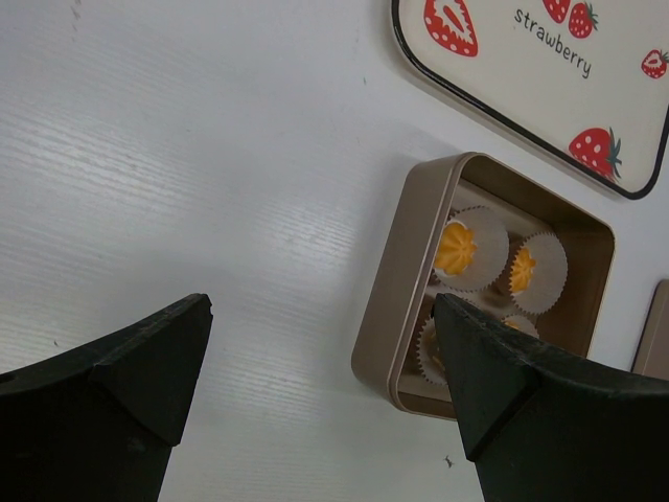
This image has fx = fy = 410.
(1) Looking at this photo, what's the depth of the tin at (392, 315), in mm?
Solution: 282 mm
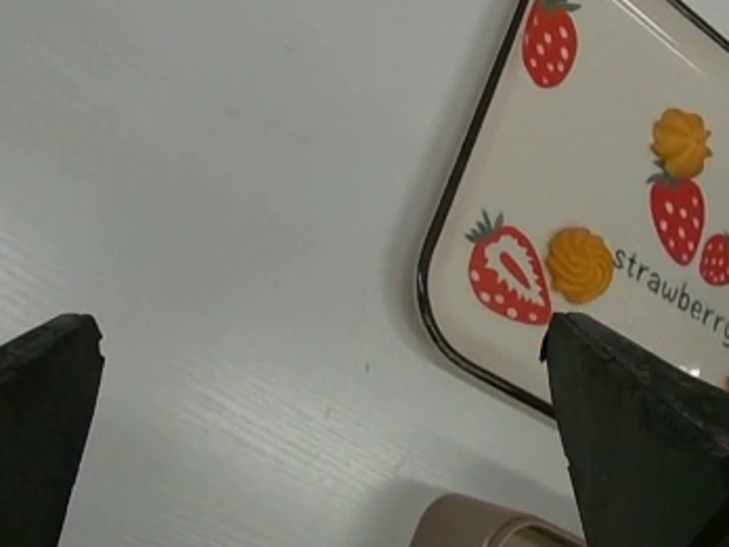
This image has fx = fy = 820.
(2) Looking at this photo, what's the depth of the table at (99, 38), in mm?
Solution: 344 mm
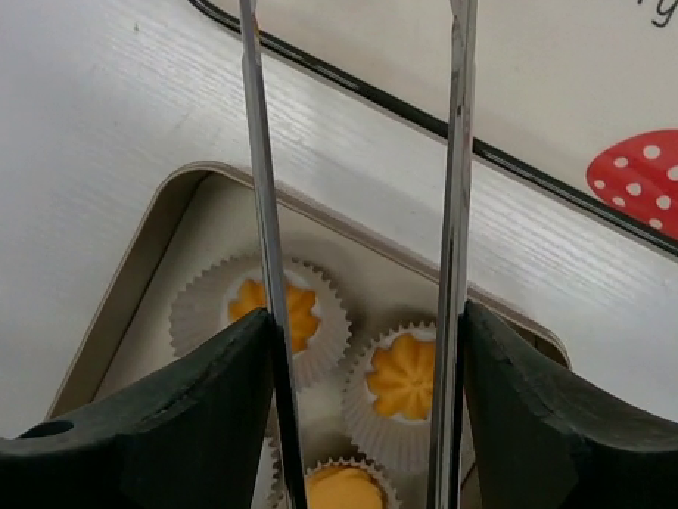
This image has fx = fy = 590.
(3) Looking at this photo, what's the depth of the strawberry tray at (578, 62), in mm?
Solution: 265 mm
